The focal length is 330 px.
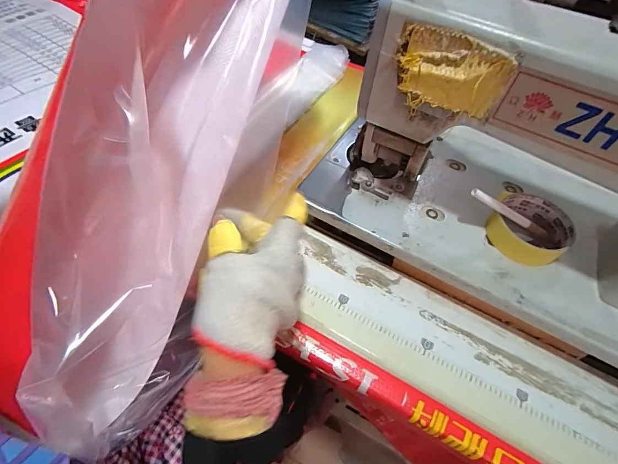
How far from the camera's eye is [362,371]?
0.33 m

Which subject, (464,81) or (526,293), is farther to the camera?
(526,293)

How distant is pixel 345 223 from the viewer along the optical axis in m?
0.39

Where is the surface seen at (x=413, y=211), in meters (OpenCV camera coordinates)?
(0.125, -0.024, 0.398)

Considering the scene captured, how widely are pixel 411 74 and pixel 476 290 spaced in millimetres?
224

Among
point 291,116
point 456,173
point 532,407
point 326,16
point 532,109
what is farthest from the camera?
point 326,16

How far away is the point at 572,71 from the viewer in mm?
235

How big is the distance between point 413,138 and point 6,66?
1.966 feet

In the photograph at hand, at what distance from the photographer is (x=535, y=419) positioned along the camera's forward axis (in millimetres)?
324

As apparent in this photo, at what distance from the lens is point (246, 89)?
0.29 metres

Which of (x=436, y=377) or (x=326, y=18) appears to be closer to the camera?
(x=436, y=377)

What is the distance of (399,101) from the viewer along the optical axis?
32.2 cm

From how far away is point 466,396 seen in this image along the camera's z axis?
329 millimetres

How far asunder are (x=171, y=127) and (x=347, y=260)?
244mm

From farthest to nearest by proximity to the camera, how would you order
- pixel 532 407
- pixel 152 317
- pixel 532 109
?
pixel 532 407
pixel 152 317
pixel 532 109

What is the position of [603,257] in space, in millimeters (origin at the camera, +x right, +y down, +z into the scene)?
(328, 29, 371)

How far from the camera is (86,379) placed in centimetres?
29.0

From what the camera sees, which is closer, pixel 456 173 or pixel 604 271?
pixel 604 271

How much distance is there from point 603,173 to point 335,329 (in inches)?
10.84

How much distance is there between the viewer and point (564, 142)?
0.27 meters

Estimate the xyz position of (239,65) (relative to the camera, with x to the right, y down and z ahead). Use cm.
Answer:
(-5.8, -13.8, 27.8)

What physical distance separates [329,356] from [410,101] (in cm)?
25.7

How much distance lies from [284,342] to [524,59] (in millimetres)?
323
